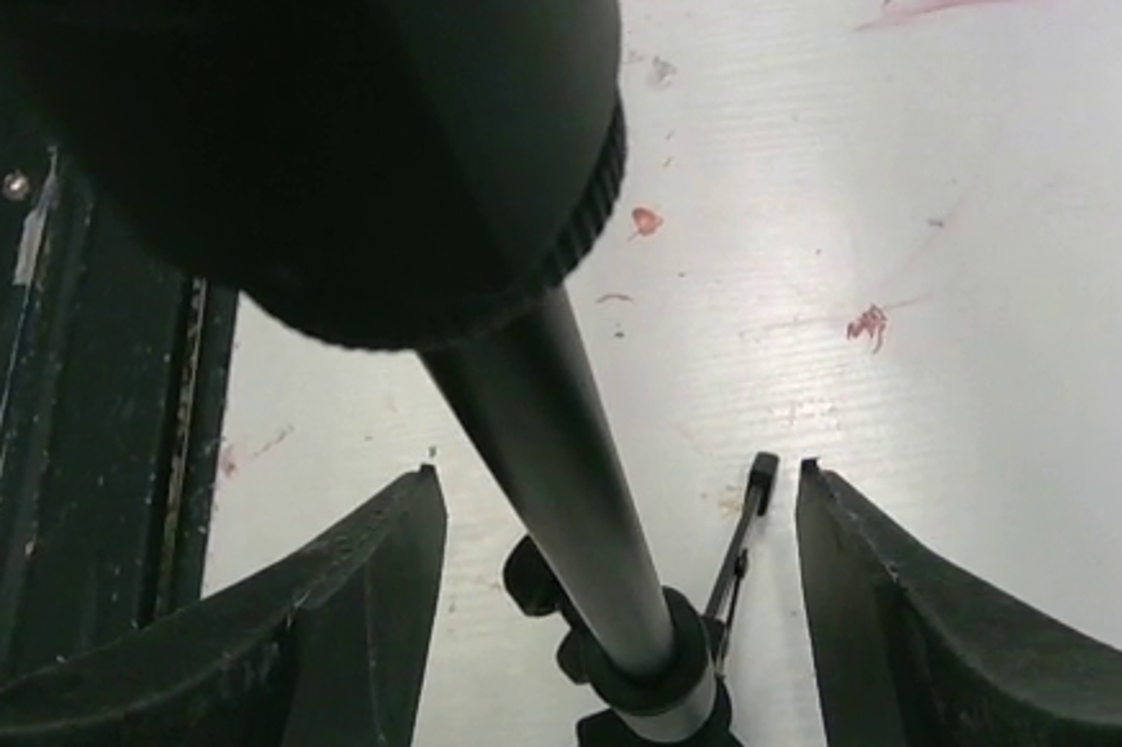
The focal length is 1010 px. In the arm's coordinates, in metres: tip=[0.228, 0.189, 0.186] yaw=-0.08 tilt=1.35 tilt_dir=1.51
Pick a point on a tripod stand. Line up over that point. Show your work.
Tripod stand: pixel (609, 745)
Spot straight below the gripper: (683, 695)
Error right in the image ≈ -0.011 m
Error up in the image ≈ -0.025 m
Image right, in the arm's axes = (cos(yaw), sin(yaw)) = (cos(-0.08), sin(-0.08)) = (0.997, -0.080)
Image up, in the arm's axes = (-sin(yaw), cos(yaw)) = (0.080, 0.997)
Move = error right × image right + error up × image up = -0.011 × (0.997, -0.080) + (-0.025) × (0.080, 0.997) = (-0.013, -0.024) m
Goal = tip + move = (0.228, 0.189) + (-0.013, -0.024) = (0.215, 0.165) m
Distance to move = √((-0.013)² + (-0.024)²) = 0.027 m
Already lined up (within 0.02 m)? 0.027 ≥ 0.02, so no
